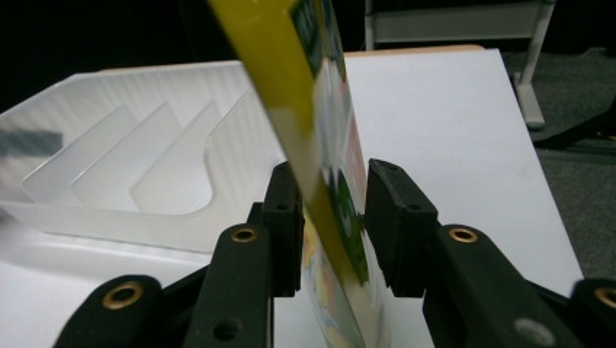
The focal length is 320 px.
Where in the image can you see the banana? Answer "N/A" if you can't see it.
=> N/A
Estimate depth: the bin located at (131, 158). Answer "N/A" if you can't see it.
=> The distance from the camera to the bin located at (131, 158) comes out to 277 mm.
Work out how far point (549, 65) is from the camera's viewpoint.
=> From where the picture was taken, point (549, 65) is about 1659 mm away.
